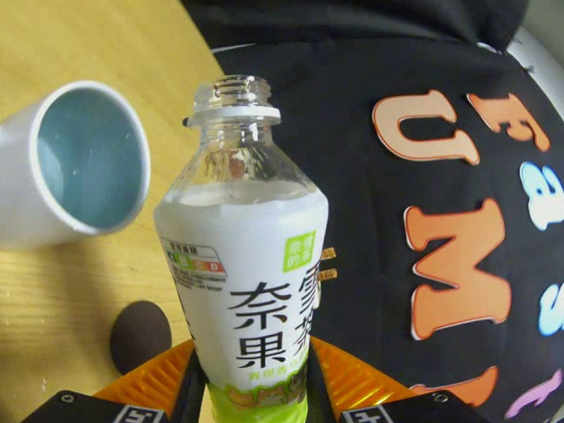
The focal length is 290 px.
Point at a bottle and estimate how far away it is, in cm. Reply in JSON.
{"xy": [240, 213], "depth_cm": 7.2}
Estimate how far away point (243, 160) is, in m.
0.08
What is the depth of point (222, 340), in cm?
9.1
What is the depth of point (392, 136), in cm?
67.0
